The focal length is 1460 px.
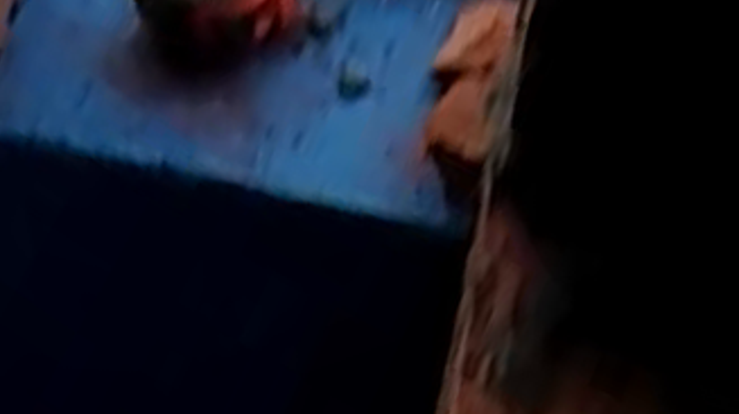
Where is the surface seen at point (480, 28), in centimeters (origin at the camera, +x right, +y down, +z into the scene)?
(5.3, -8.6, 70.8)

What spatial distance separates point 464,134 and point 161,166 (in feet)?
0.449

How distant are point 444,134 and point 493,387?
0.300 metres

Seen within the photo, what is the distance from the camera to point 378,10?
73.8 centimetres

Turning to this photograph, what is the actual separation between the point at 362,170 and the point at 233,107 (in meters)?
0.070

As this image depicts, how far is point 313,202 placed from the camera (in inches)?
25.59

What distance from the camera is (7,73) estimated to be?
67.7 cm

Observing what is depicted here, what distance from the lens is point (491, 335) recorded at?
1.229 ft

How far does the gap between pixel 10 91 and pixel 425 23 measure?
0.212 metres

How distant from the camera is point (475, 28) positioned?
2.346ft

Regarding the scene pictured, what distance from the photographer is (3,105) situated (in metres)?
0.670

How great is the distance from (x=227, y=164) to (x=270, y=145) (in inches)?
0.83

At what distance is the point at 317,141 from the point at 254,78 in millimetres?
47

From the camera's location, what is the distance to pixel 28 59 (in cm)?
68.3

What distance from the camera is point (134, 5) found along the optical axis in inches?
27.47

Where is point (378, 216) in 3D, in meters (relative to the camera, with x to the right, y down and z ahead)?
(0.004, 0.004, 0.650)

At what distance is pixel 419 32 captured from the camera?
2.427 feet

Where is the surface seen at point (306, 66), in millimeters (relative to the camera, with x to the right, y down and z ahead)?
(-30, -67, 699)
